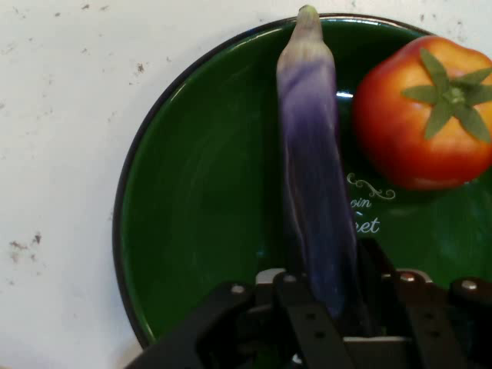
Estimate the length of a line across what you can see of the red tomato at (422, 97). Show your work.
Real size ≈ 7.2 cm
Edge pixels: (422, 38), (422, 188)
Size in pixels = 188 - 38 = 150 px
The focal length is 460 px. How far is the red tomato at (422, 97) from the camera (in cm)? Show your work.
Distance from the camera = focal length * real size / size in pixels = 460 * 7.2 / 150 = 22.1 cm
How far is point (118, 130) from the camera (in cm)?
27.2
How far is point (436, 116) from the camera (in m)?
0.21
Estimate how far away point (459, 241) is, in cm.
25.2
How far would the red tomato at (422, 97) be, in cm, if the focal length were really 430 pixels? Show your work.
Distance from the camera = focal length * real size / size in pixels = 430 * 7.2 / 150 = 20.6 cm
